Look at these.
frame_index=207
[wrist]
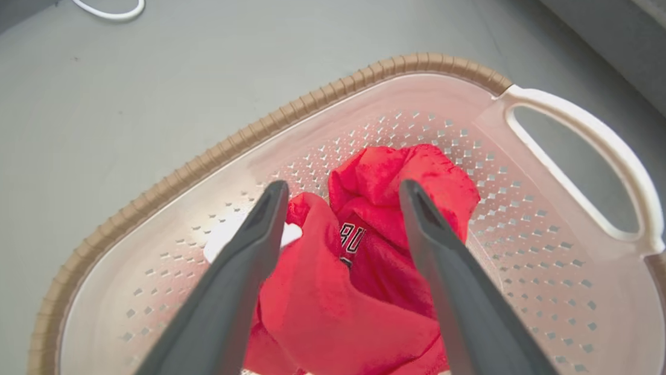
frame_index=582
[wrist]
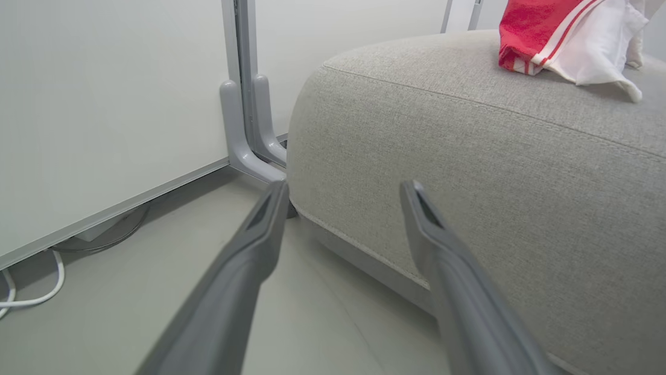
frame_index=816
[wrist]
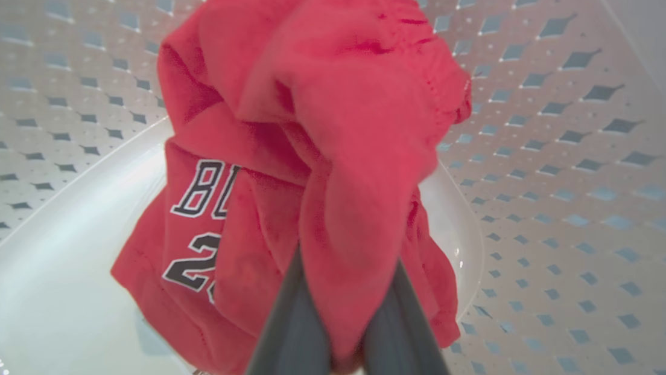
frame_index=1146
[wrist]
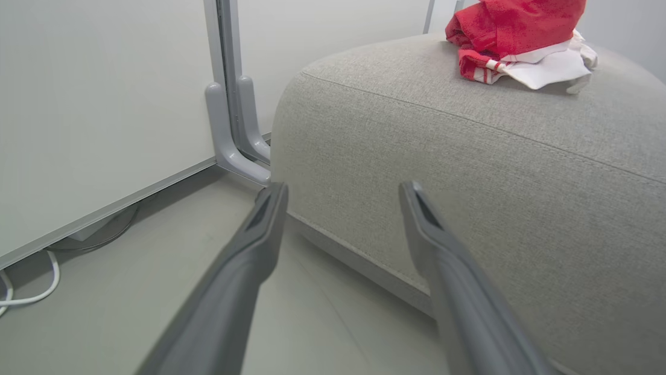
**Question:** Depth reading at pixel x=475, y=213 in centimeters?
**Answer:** The estimated depth of pixel x=475, y=213 from the camera is 28.4 cm.

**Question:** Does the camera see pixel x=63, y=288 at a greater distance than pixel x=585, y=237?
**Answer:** yes

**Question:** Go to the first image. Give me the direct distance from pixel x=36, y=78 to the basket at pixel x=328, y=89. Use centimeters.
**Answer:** The segment joining pixel x=36, y=78 and the basket at pixel x=328, y=89 has a length of 42.9 cm.

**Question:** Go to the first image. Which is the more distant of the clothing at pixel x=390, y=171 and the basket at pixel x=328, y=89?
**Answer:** Seen from the camera, of the clothing at pixel x=390, y=171 and the basket at pixel x=328, y=89 the further one is the clothing.

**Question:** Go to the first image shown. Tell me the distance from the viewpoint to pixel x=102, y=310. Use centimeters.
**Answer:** As far as I can tell, pixel x=102, y=310 is 16.8 cm from the camera.

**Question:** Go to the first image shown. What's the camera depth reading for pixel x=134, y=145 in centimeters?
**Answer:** The z-distance from the camera to pixel x=134, y=145 is 33.8 cm.

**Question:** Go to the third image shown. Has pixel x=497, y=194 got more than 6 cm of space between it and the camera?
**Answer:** yes

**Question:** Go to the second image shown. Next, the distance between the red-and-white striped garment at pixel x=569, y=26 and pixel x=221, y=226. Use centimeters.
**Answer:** The segment joining the red-and-white striped garment at pixel x=569, y=26 and pixel x=221, y=226 has a length of 60.9 cm.

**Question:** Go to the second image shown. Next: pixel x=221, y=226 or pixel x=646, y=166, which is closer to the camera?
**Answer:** Between pixel x=221, y=226 and pixel x=646, y=166, the one more in the foreground is pixel x=646, y=166.

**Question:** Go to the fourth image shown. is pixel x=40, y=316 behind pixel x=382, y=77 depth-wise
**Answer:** yes

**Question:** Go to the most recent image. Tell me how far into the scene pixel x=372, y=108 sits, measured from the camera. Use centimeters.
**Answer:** Pixel x=372, y=108 appears at a camera distance of 32.4 cm.

